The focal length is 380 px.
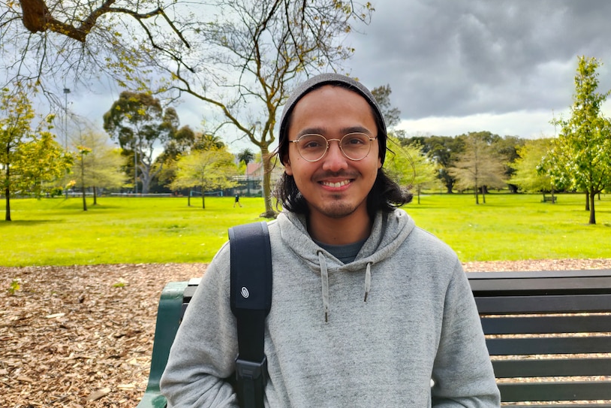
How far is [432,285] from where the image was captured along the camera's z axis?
110 centimetres

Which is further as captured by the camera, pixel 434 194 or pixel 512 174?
pixel 434 194

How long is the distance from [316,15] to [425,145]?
33161 mm

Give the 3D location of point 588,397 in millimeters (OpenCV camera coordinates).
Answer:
(1160, 793, 1574)

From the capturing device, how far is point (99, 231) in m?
14.2

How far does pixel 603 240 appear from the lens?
35.4ft

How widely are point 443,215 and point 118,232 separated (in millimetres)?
16582

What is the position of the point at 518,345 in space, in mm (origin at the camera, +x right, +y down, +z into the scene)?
(837, 555, 1511)

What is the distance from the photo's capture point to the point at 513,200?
98.4 feet

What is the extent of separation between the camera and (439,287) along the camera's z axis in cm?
109

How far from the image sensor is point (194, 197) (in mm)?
28517

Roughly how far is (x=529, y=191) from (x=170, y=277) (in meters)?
25.5

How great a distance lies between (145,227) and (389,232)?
16368mm

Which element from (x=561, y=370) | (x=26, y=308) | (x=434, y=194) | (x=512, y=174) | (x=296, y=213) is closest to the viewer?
(x=296, y=213)

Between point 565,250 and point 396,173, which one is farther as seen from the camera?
point 565,250

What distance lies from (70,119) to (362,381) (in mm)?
6266

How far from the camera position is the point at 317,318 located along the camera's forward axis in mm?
1052

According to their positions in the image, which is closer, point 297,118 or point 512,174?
point 297,118

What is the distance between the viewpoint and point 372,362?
1028 millimetres

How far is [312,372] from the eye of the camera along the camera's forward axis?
1.02 m

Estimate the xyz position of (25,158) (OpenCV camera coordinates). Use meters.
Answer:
(-5.18, -0.83, 7.01)

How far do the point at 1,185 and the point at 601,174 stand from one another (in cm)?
1504

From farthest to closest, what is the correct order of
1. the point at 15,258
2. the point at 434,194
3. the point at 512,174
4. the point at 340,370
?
1. the point at 434,194
2. the point at 512,174
3. the point at 15,258
4. the point at 340,370
